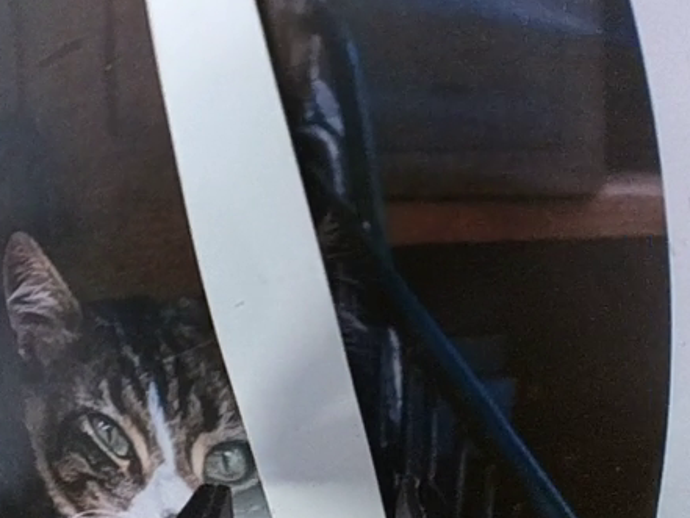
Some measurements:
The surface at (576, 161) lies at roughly 0.081 m from the camera.
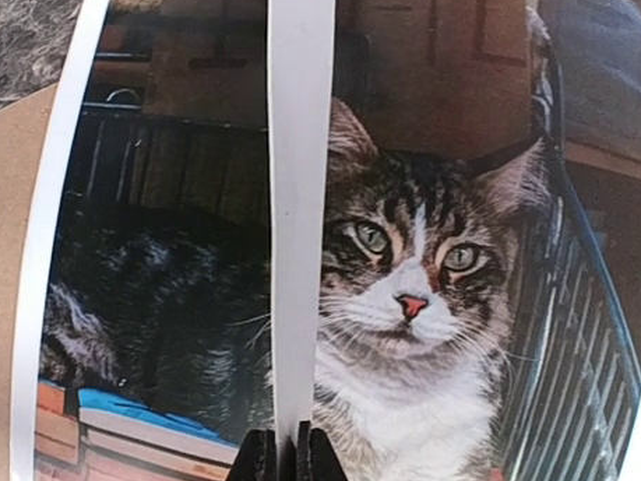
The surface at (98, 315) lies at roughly 0.194 m from the camera.
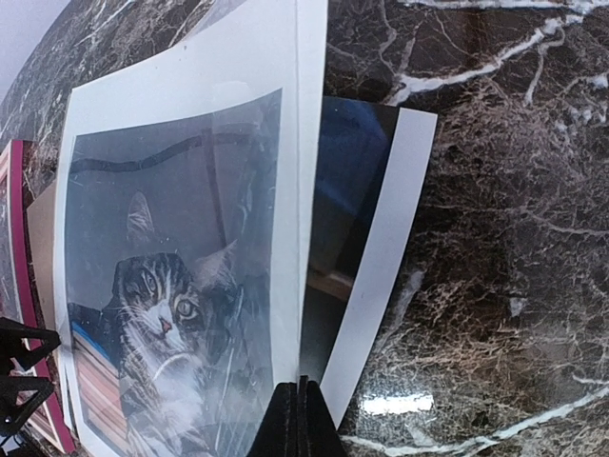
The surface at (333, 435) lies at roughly 0.064 m from the camera.
